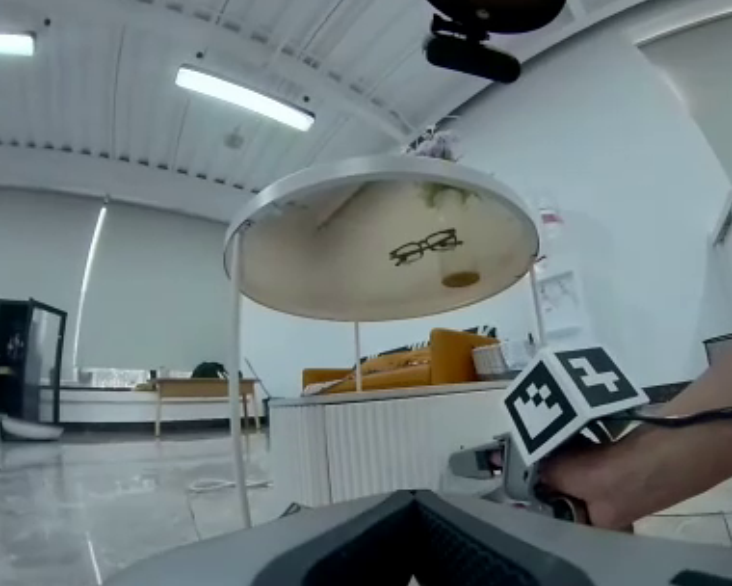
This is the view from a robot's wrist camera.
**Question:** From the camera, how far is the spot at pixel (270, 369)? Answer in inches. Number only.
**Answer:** 131.2

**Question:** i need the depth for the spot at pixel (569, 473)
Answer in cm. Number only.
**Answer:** 14.8

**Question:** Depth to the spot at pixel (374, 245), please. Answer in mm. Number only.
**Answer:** 492

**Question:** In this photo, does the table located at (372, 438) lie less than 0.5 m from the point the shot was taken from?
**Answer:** Yes

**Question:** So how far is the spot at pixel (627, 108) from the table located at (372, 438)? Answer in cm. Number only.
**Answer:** 245.6

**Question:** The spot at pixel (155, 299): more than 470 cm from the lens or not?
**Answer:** No

